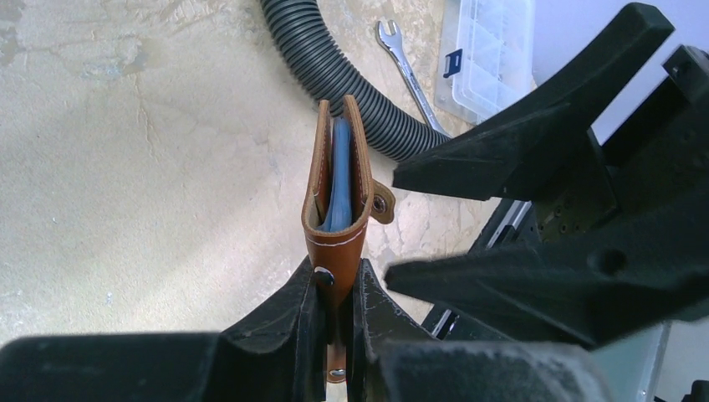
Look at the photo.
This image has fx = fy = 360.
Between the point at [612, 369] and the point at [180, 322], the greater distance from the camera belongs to the point at [612, 369].
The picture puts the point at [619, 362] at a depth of 65.7 centimeters.
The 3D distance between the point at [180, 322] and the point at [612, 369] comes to 72.9 centimeters.
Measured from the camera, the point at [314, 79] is 30.1 centimeters away.
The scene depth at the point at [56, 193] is 22.3 centimeters.
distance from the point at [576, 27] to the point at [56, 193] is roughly 64.8 centimeters
